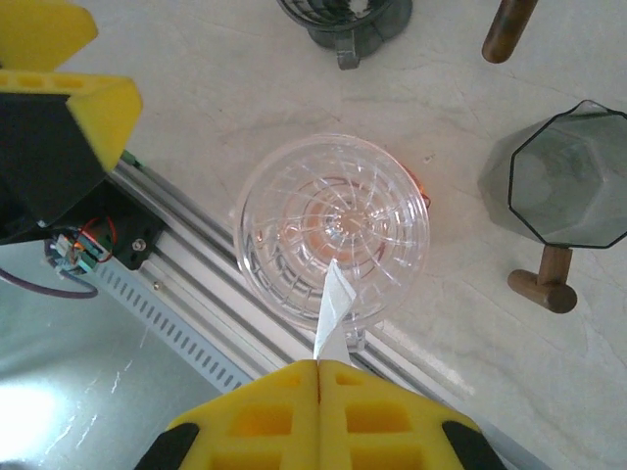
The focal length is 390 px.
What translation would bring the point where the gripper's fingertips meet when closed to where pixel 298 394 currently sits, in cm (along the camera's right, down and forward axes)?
(-0.4, -0.5, -2.0)

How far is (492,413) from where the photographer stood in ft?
1.148

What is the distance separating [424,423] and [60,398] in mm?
583

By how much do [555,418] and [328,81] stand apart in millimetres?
363

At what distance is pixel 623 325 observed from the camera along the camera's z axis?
0.312 meters

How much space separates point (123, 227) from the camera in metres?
0.427

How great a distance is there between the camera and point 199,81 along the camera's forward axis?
392 millimetres

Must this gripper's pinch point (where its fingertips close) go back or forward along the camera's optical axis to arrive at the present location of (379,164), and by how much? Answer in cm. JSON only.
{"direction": "forward", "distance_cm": 10.6}

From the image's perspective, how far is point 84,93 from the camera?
0.145 meters

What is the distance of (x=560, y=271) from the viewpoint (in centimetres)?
24.9

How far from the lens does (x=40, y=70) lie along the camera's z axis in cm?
22.4

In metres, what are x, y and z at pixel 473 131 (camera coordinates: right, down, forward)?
(0.140, -0.089, 0.326)

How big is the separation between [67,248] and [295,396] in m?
0.445

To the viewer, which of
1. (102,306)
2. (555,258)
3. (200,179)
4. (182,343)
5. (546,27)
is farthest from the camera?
(102,306)

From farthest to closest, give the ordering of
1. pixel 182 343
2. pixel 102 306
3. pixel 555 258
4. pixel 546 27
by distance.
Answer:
pixel 102 306 > pixel 182 343 > pixel 546 27 > pixel 555 258

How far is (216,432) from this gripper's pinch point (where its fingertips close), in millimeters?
36

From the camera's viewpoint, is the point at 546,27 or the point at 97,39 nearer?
the point at 546,27

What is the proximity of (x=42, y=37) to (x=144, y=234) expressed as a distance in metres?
0.237

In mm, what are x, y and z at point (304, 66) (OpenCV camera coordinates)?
(-4, -160, 360)

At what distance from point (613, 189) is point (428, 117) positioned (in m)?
0.156

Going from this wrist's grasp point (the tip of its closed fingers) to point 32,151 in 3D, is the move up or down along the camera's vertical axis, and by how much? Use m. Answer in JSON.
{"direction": "up", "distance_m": 0.067}

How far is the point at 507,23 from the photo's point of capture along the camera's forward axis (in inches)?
10.01

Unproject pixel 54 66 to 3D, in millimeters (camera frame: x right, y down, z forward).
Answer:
(-152, -102, 227)

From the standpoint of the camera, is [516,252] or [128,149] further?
[128,149]

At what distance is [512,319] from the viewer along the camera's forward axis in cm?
33.5

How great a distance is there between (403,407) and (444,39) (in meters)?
0.337

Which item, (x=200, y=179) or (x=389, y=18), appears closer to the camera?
(x=389, y=18)
